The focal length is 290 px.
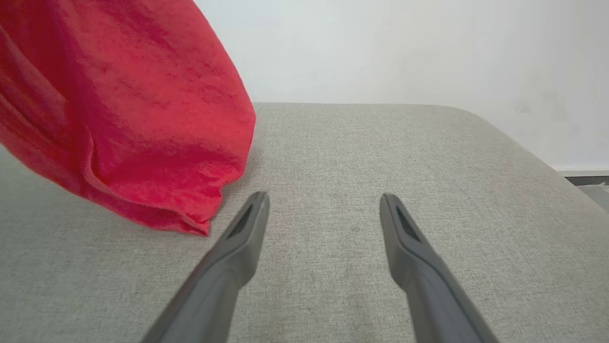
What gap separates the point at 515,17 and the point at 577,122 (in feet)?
1.358

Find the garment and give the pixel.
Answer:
[102,85]

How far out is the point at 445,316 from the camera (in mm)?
63

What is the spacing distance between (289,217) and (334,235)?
0.123 feet

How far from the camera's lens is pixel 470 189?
0.268 m

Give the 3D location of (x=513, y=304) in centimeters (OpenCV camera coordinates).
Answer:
(13.7, 8.8, 17.7)

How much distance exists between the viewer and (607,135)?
2.545ft

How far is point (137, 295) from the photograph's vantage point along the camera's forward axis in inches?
7.04

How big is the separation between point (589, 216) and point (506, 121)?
1.924 ft

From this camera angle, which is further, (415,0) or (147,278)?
(415,0)

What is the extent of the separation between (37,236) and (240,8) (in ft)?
1.661

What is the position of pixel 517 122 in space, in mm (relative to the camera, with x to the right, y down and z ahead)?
(589, -135, 732)

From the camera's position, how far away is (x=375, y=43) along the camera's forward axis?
59.8 cm

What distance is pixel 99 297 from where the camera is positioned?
0.583 feet

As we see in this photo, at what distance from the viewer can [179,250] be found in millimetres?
202

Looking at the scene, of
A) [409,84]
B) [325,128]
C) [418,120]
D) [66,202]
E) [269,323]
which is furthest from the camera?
[409,84]

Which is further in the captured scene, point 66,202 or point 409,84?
point 409,84

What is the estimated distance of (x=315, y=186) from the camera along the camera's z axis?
0.846ft
